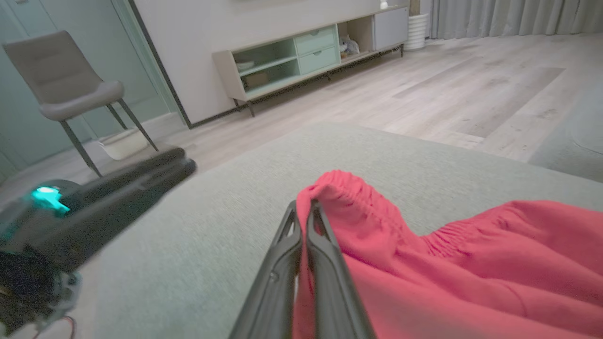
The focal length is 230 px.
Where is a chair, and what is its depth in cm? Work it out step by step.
Position in the image: (71, 89)
Endpoints: (47, 118), (97, 74)
Size in pixels = √((97 − 47)² + (118 − 74)²) = 67 px
True size ≈ 38.7 cm
Depth = focal length × true size ÷ size in pixels = 230 × 38.7 ÷ 67 = 132.9 cm
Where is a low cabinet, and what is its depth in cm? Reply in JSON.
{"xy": [306, 52], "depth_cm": 190.6}
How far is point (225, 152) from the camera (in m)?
1.435
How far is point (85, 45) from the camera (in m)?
2.059
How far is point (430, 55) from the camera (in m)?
2.345
